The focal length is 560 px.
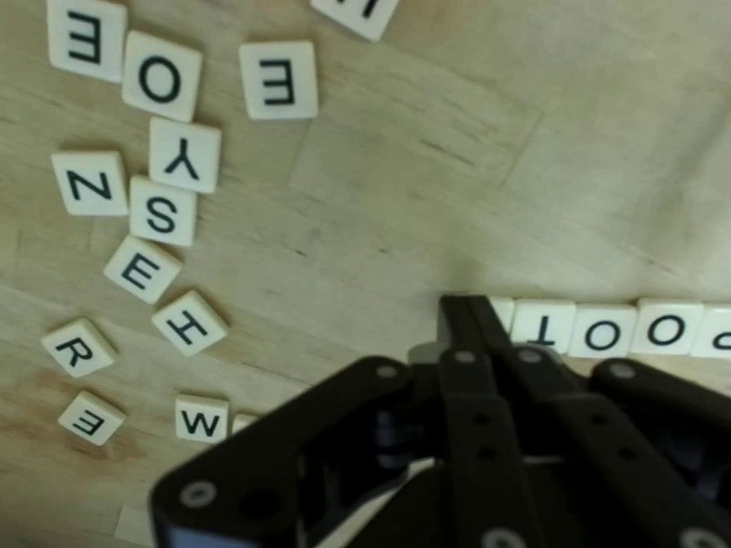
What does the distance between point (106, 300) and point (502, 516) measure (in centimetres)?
15.2

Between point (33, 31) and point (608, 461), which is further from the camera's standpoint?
point (33, 31)

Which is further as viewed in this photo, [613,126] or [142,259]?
[142,259]

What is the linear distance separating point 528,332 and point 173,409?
0.129 metres

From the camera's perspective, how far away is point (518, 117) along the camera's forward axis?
14.7 cm

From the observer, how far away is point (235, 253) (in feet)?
0.563

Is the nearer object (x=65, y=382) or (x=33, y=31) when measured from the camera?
(x=33, y=31)

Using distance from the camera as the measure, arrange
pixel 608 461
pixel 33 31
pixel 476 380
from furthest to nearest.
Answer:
1. pixel 33 31
2. pixel 476 380
3. pixel 608 461

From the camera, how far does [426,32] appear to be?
0.138 m

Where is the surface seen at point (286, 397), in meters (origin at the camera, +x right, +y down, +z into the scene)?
(-0.028, 0.044, 0.200)

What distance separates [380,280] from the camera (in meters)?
0.174

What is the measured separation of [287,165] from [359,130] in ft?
0.074

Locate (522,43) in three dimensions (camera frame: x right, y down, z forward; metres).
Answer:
(0.039, -0.057, 0.138)

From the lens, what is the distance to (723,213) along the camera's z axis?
0.516 ft

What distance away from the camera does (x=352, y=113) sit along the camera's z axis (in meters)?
0.149

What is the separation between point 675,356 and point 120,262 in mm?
179

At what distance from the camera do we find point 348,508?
112mm

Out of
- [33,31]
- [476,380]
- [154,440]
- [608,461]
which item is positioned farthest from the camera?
[154,440]

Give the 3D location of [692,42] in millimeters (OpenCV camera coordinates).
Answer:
(79, -56, 136)

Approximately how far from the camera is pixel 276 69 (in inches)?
5.52

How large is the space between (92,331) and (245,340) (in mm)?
51

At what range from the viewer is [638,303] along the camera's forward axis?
17.2 cm

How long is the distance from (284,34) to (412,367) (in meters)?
0.088
